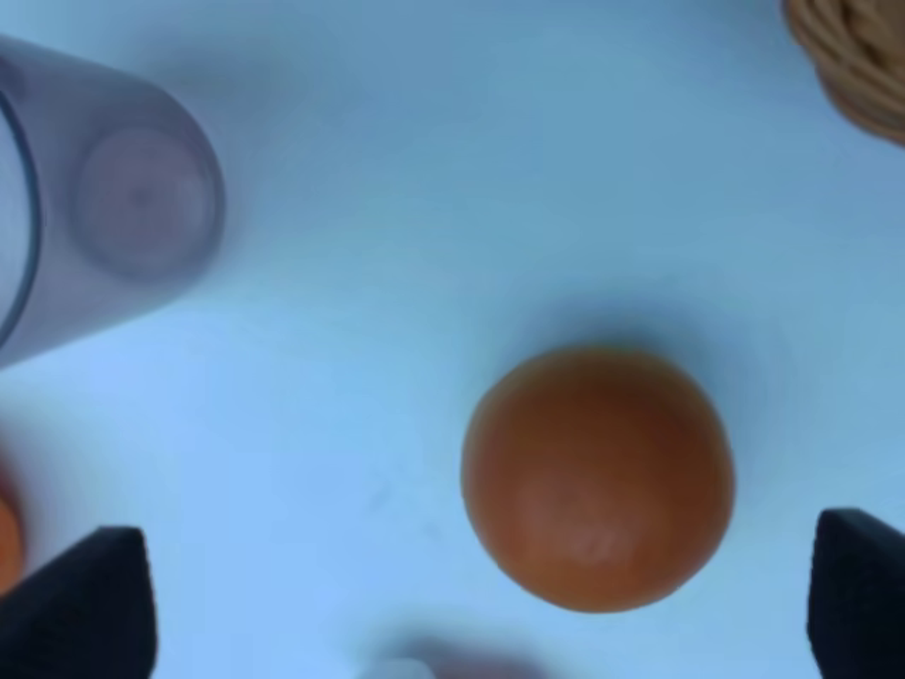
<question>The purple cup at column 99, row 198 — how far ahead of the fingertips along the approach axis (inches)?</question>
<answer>2.2 inches</answer>
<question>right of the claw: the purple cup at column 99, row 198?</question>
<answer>no</answer>
